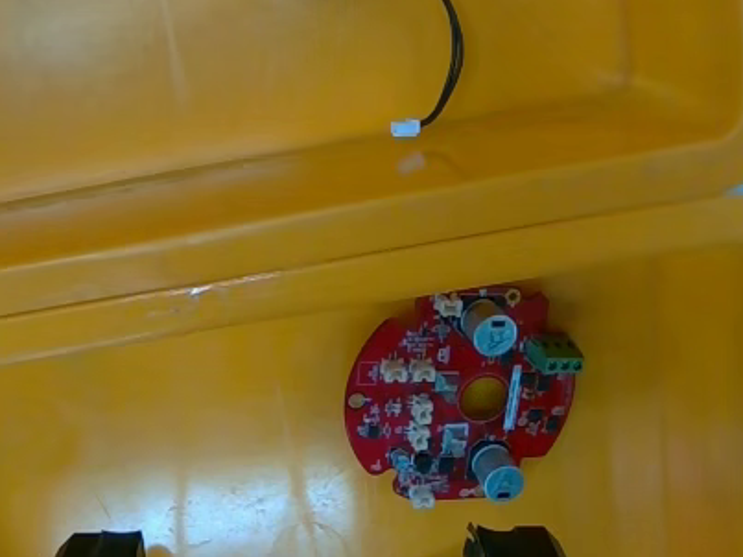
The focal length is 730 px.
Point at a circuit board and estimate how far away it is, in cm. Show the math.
Position in the image: (410, 399)
Opposite edges: (345, 416), (572, 375)
Apparent size = sqrt((572 - 345)^2 + (416 - 375)^2) = 231 px
Physical size: about 8.9 cm
Depth = focal length * physical size / apparent size = 730 * 8.9 / 231 = 28.1 cm
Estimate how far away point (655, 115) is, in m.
0.218
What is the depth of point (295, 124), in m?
0.257
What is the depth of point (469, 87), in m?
0.253
